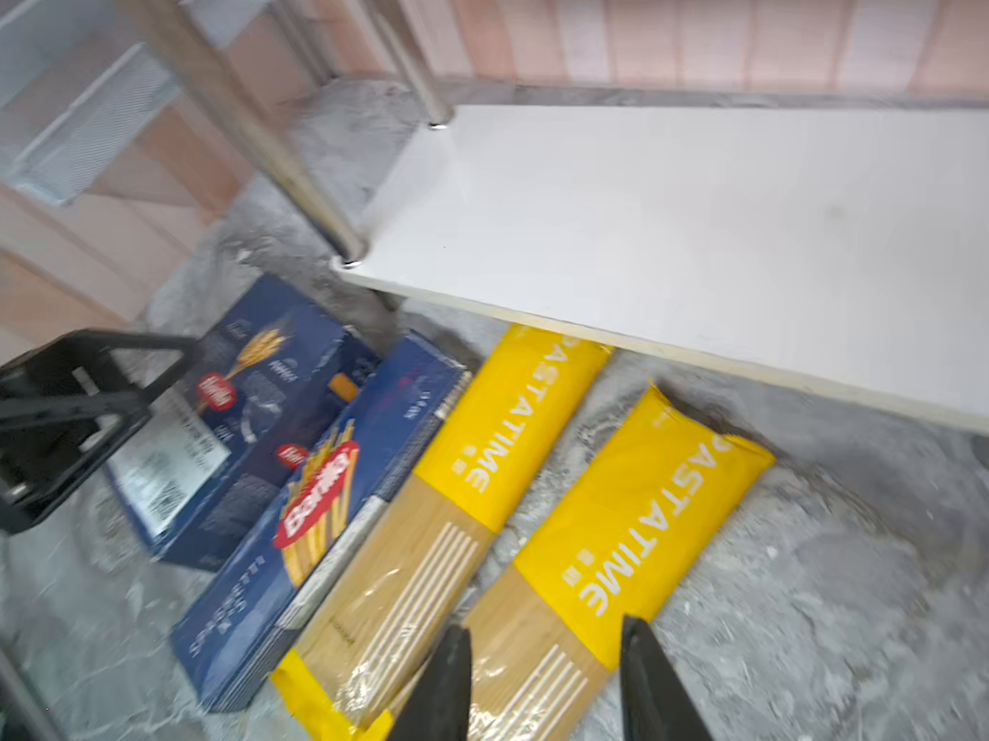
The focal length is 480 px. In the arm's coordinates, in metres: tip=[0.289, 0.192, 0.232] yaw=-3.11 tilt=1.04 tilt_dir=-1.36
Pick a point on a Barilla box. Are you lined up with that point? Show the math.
Barilla box: at (203, 467)
Where the gripper would land, going straight down: (657, 678)
Gap right in the picture ≈ -0.301 m
Gap up in the picture ≈ 0.121 m
Picture right, in the arm's axes = (cos(yaw), sin(yaw)) = (cos(-3.11), sin(-3.11)) = (-1.000, -0.032)
Picture up, in the arm's axes = (-sin(yaw), cos(yaw)) = (0.032, -1.000)
Move = gap right · picture right + gap up · picture up = -0.301 · (-1.000, -0.032) + 0.121 · (0.032, -1.000) = (0.305, -0.111) m
Target = tip + move = (0.289, 0.192) + (0.305, -0.111) = (0.594, 0.081) m
Length of the move = √(0.305² + (-0.111)²) = 0.325 m
Lined up (within 0.02 m)? 0.325 ≥ 0.02, so no
